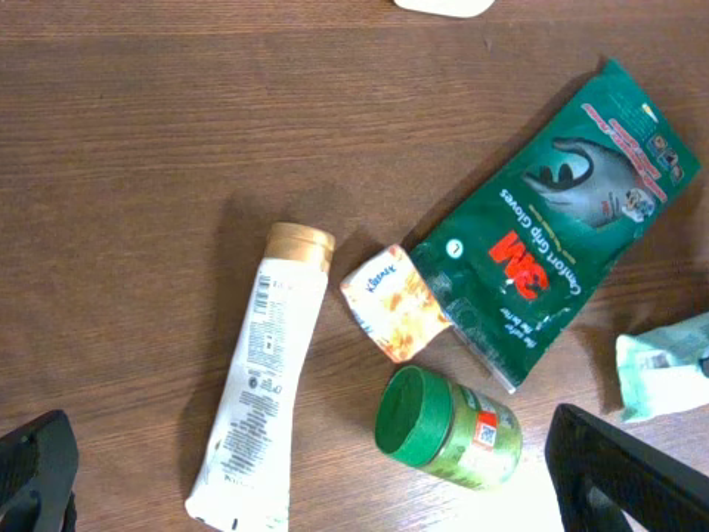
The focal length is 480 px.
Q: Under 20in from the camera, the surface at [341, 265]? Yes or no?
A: Yes
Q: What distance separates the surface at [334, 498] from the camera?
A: 14.1in
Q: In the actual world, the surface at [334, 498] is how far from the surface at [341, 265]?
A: 6.9in
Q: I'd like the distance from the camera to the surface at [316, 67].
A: 15.2in
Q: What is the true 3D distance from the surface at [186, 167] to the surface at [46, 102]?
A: 4.1in
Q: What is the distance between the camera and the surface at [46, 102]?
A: 12.5in
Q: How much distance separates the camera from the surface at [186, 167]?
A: 13.5in
